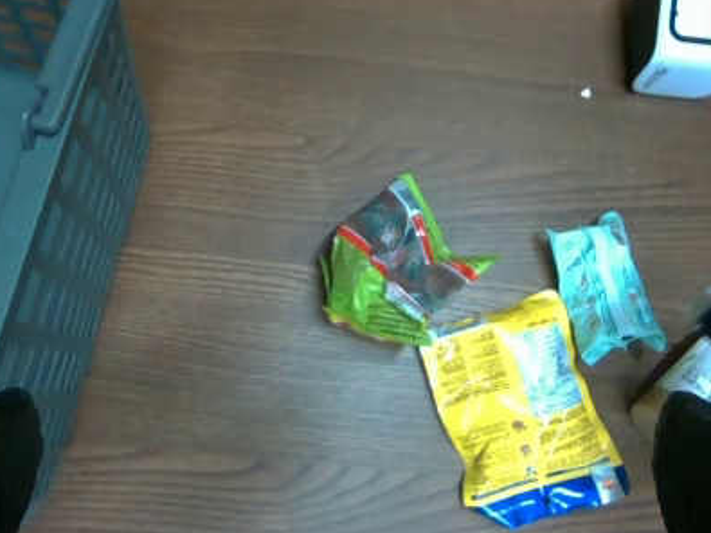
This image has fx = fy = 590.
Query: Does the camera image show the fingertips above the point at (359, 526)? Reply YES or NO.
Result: YES.
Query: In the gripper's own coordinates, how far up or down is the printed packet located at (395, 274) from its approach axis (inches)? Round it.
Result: Go 7 in down.
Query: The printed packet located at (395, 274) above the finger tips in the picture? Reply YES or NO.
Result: YES.
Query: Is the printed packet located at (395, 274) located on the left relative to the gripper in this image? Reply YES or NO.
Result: NO
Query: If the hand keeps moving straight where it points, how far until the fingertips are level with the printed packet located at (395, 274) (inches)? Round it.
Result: Close to 13 in.
